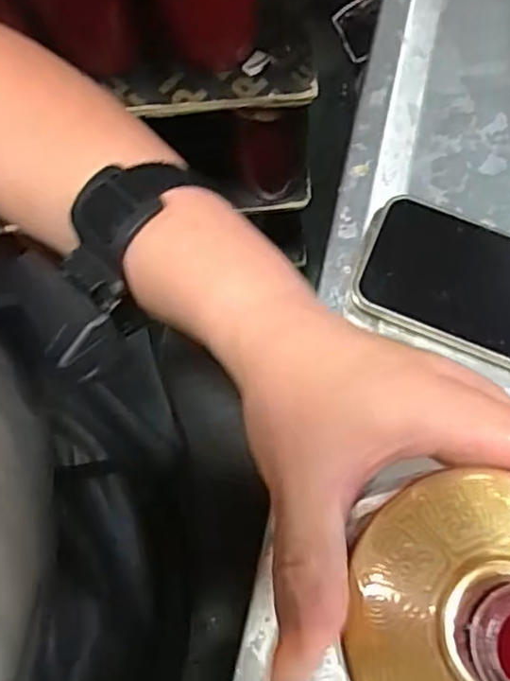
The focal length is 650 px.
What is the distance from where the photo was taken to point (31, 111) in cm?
29.2

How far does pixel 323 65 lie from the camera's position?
1082mm

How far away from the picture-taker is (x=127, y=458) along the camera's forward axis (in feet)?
1.360

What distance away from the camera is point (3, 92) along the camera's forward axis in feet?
0.972

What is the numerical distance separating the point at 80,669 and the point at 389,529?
9.45 inches

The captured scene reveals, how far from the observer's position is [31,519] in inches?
9.34

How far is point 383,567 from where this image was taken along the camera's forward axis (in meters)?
0.172

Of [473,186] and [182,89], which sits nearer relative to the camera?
[473,186]

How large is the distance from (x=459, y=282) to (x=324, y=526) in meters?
0.222

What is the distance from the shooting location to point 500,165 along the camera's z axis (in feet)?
1.286

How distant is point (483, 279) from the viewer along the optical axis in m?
0.361

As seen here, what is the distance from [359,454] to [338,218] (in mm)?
214

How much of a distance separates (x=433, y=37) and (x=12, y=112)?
0.904ft

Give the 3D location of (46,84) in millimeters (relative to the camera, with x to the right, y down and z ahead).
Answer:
(-96, -118, 302)

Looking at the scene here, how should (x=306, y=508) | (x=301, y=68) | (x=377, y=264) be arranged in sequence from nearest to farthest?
(x=306, y=508) < (x=377, y=264) < (x=301, y=68)

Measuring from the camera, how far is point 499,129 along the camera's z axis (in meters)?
0.397

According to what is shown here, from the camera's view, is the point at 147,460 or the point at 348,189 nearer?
the point at 348,189

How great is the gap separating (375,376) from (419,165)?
0.771ft

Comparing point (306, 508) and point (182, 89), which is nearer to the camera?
point (306, 508)

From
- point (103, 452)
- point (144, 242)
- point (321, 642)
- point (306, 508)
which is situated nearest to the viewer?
point (321, 642)

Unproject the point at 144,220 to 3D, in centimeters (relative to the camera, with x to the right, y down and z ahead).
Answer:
(-4.5, -4.9, 26.5)

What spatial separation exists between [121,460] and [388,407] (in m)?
0.257

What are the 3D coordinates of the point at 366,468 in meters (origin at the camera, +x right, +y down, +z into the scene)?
(0.034, 0.039, 0.195)
